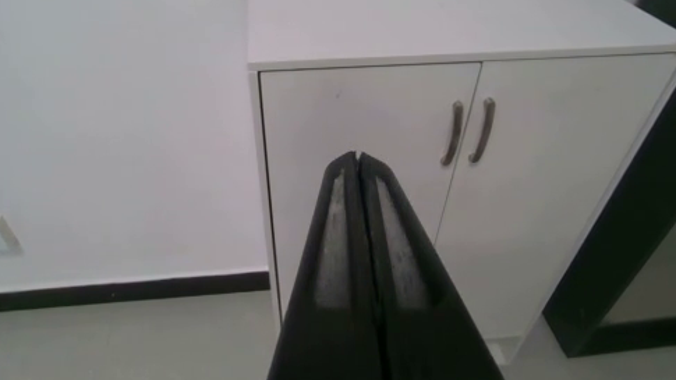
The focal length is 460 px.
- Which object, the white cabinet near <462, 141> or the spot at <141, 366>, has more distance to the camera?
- My answer is the spot at <141, 366>.
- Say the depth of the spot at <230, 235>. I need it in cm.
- Roughly 102.9 centimetres from the viewpoint.
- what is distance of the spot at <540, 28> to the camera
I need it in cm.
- That's 54.7 centimetres.
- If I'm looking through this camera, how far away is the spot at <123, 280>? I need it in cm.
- The camera is 107.7 centimetres from the spot at <123, 280>.
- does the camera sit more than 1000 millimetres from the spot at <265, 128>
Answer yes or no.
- No.
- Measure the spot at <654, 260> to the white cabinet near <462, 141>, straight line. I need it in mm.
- Somewhere around 505 millimetres.
